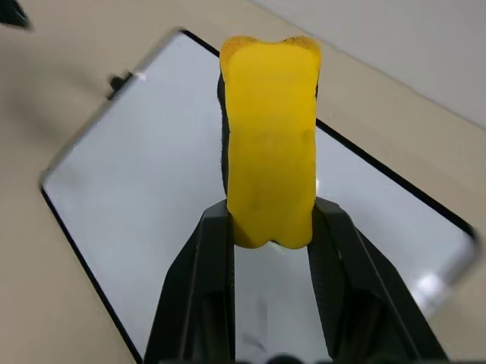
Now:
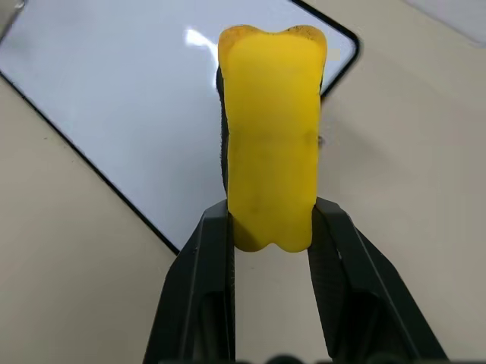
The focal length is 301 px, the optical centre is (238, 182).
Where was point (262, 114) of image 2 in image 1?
moved
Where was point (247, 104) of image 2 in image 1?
moved
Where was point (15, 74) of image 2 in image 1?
[63, 206]
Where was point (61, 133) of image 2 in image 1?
[98, 280]
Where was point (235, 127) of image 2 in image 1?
moved
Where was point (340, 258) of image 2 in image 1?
on the gripper
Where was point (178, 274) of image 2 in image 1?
on the gripper
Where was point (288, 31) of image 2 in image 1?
moved
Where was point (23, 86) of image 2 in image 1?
[67, 220]
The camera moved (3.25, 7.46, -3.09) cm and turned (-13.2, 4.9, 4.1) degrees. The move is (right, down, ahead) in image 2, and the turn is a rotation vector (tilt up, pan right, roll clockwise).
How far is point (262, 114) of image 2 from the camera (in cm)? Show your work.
In image 1: it moved, so can't triangulate
Depth by eye ≈ 8.3 cm
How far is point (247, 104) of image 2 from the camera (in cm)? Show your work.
In image 1: it moved, so can't triangulate
Depth by eye ≈ 8.4 cm
